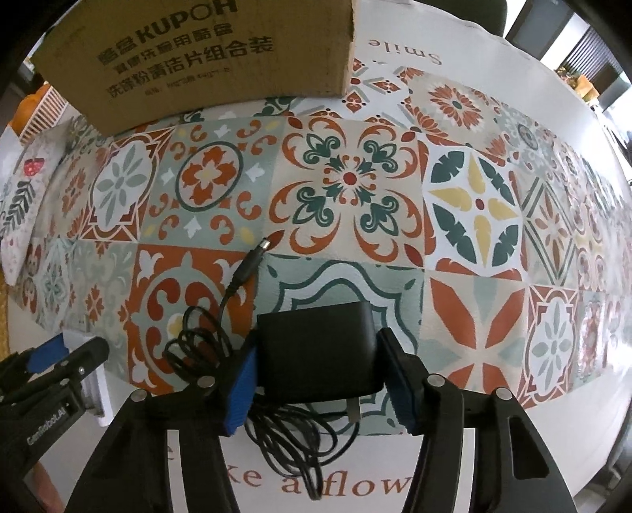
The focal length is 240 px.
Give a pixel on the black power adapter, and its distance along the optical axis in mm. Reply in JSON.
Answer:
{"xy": [316, 351], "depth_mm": 100}

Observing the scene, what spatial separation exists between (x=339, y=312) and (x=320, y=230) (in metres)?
0.05

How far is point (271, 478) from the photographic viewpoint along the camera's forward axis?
0.371ft

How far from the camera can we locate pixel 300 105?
147 millimetres

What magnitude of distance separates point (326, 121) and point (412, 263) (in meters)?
0.11

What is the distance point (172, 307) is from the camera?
12.8cm

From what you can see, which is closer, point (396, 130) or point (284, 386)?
point (284, 386)

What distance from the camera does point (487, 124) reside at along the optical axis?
0.15 metres

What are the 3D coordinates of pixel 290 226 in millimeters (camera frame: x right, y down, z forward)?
(-16, -25, 134)

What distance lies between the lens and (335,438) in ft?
0.39

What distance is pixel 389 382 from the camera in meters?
0.09

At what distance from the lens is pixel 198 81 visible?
0.12m

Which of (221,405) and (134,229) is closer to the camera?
(221,405)

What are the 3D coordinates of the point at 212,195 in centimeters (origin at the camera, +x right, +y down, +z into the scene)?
(-6.7, -4.8, 13.7)

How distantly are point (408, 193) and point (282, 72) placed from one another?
11.5 centimetres

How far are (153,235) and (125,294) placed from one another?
4.7cm

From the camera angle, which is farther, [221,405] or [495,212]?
[495,212]

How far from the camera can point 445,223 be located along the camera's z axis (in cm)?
13.5
